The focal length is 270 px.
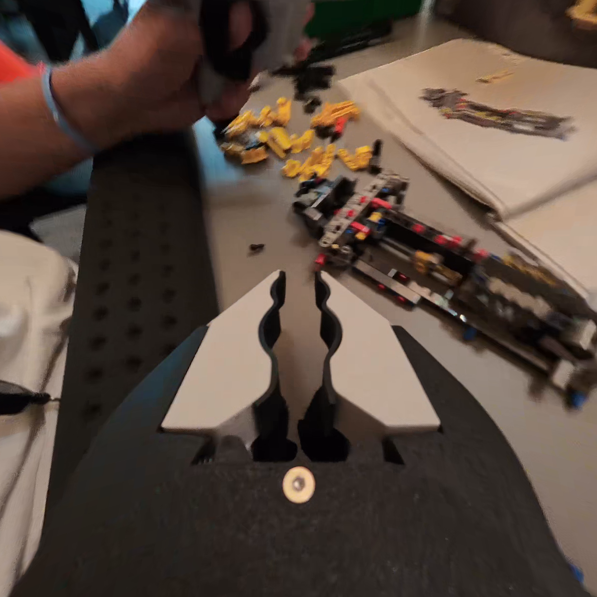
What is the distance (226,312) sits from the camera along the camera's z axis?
10.2cm

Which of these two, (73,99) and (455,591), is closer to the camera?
(455,591)

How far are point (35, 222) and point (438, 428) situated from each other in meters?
0.46

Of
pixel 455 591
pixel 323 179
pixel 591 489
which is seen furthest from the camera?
pixel 323 179

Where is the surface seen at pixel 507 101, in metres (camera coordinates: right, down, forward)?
(0.219, -0.206, 0.277)

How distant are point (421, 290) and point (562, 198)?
15.5 centimetres

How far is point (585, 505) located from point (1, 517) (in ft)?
1.01

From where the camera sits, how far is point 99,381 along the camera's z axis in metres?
0.16

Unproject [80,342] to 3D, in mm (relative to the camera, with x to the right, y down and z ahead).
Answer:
(-141, 29, 175)

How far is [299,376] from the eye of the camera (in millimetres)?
174

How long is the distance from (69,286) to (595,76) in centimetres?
52.6

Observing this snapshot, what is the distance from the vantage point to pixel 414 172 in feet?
0.83

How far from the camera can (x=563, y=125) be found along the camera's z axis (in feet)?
0.77

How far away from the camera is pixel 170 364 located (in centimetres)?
8.1

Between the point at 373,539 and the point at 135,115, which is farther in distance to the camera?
the point at 135,115

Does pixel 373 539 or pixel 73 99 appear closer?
pixel 373 539

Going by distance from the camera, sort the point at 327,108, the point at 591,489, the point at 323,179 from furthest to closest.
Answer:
the point at 327,108
the point at 323,179
the point at 591,489

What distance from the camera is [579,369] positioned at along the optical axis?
6.16 inches

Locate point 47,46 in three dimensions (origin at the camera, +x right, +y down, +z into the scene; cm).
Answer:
(-78.9, -79.3, 86.5)

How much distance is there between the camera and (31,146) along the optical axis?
248 mm

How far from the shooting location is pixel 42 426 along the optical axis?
169 mm

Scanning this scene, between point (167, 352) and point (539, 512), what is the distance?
6.82 inches

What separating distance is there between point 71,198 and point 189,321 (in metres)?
0.26
